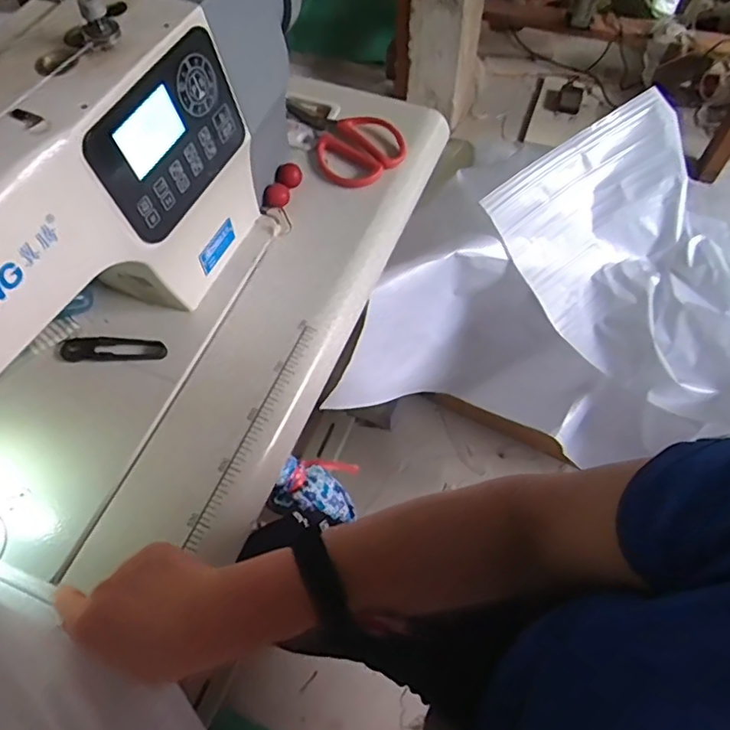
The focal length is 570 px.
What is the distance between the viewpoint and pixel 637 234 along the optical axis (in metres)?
0.782

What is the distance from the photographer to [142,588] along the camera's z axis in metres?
0.374

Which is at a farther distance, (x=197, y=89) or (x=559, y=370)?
(x=559, y=370)

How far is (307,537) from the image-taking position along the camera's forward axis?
2.131 ft

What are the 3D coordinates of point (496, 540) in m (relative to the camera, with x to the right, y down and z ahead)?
(0.086, 0.115, 0.372)

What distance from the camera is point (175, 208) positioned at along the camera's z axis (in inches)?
18.14

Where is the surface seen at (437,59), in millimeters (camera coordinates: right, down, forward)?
(199, -840, 1562)

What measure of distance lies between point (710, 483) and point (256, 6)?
53.2cm

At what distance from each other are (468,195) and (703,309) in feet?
1.137

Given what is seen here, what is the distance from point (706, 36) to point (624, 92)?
0.273 m

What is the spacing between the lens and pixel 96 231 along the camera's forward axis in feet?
1.343

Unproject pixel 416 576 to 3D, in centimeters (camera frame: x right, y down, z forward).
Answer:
(3.4, 14.0, 37.6)

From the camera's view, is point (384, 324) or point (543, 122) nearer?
point (384, 324)

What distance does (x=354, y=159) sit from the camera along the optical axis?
653mm

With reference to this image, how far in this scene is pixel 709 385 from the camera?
0.688 m

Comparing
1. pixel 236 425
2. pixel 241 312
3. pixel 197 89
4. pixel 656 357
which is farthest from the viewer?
pixel 656 357

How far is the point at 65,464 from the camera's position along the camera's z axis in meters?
0.502

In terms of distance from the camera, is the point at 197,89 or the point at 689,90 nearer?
the point at 197,89

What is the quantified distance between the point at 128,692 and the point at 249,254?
0.402 meters

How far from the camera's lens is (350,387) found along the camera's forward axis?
0.775 m

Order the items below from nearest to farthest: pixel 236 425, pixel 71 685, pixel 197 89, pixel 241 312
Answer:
pixel 71 685
pixel 197 89
pixel 236 425
pixel 241 312

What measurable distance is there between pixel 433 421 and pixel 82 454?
858 millimetres

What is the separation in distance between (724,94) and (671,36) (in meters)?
0.209
